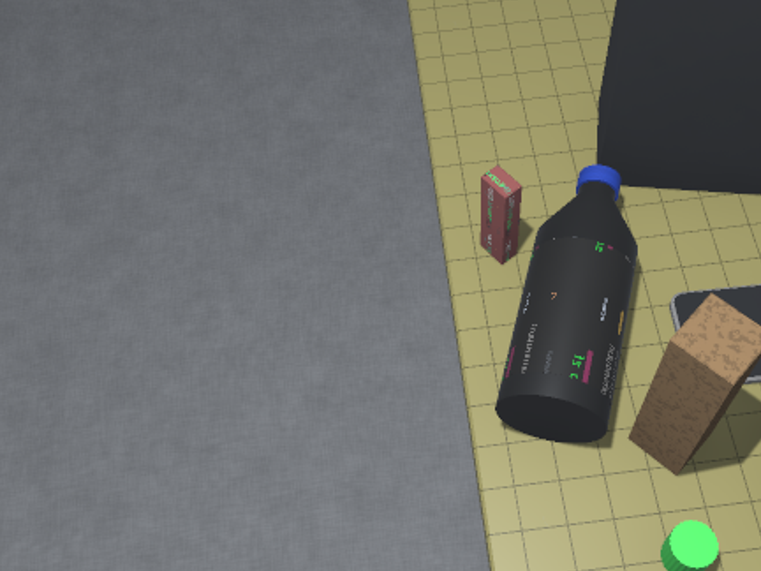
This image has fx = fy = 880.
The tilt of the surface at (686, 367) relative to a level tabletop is 90 degrees.
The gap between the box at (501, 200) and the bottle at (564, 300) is 1.3 cm.
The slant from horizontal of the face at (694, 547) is 0 degrees.
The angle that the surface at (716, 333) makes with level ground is 0 degrees.
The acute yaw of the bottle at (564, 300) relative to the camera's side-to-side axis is 74 degrees.
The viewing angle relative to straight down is 31 degrees.
